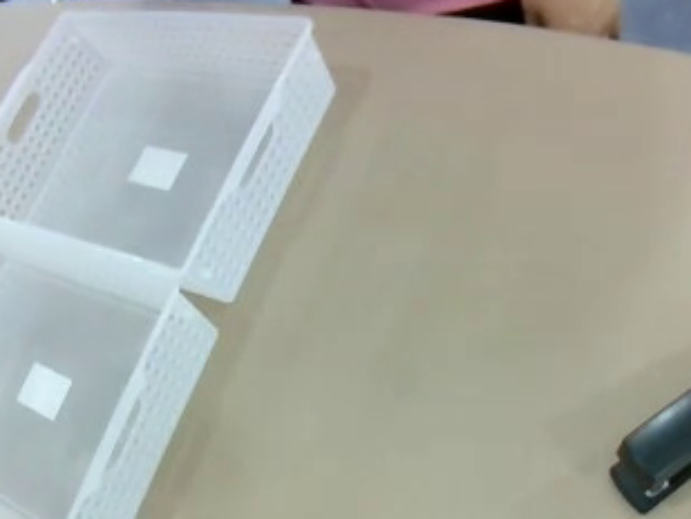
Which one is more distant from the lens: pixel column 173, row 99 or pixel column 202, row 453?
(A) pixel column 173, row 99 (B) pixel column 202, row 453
(A)

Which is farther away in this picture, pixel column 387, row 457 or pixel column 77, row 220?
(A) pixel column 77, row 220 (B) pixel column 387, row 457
(A)

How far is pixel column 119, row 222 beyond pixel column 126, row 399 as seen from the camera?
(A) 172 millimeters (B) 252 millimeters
(A)

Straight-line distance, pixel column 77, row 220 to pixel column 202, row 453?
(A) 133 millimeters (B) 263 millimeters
(B)

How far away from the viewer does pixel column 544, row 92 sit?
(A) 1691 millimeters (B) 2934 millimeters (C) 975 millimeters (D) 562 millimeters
(D)

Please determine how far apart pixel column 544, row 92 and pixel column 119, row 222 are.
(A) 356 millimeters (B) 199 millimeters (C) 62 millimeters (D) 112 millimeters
(A)

